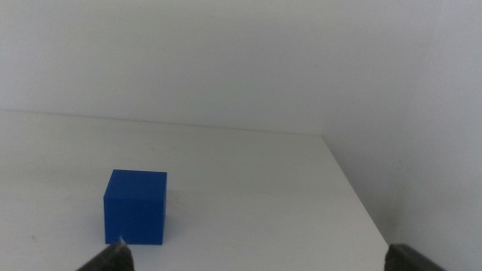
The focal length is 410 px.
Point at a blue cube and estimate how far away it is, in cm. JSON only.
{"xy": [135, 208], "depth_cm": 36.4}
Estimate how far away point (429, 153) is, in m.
0.596
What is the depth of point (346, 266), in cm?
39.0
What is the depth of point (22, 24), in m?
0.578
